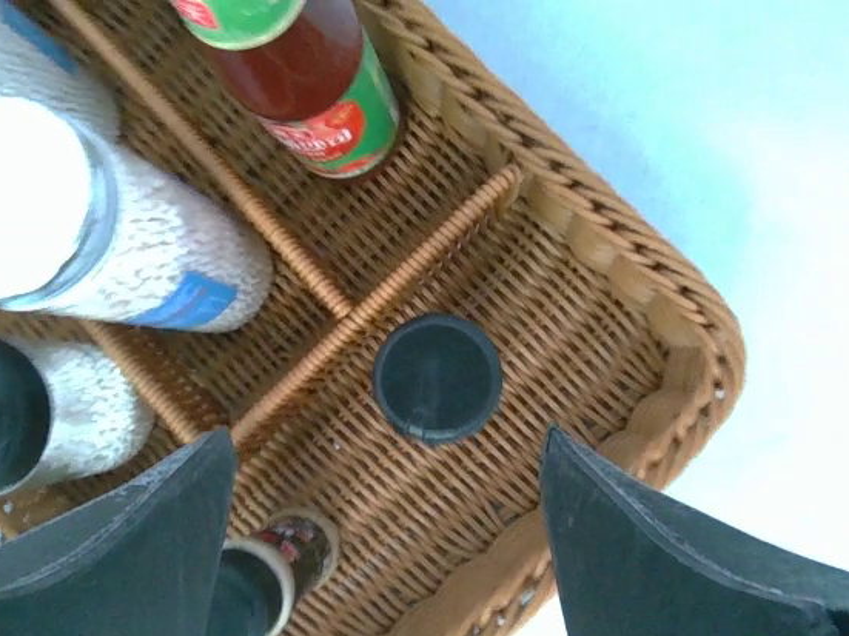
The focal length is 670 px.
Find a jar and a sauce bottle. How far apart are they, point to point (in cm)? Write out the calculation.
Jar: at (57, 230), depth ≈ 18.0 cm
Sauce bottle: at (288, 46), depth ≈ 20.2 cm
Offset across the image ≈ 8.5 cm
Depth offset = 20.2 - 18.0 = 2.2 cm
Straight-line distance = √(offset across the image² + depth offset²) = √(8.5² + 2.2²) = 8.8 cm
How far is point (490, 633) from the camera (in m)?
0.257
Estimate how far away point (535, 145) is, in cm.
25.8
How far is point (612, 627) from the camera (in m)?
0.103
